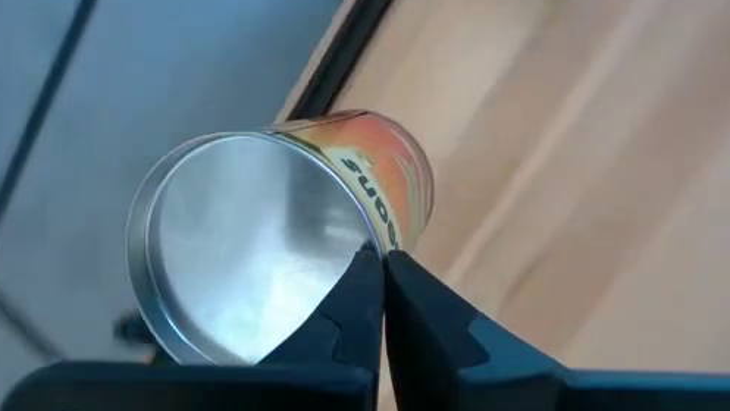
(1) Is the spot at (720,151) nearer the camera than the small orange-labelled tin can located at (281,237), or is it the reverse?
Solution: The small orange-labelled tin can located at (281,237)
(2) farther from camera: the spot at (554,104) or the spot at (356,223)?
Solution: The spot at (554,104)
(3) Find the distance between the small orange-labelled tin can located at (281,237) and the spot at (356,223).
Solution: 2.2 cm
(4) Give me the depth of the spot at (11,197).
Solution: 163.7 cm
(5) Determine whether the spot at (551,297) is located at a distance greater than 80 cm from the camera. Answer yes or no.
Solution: No
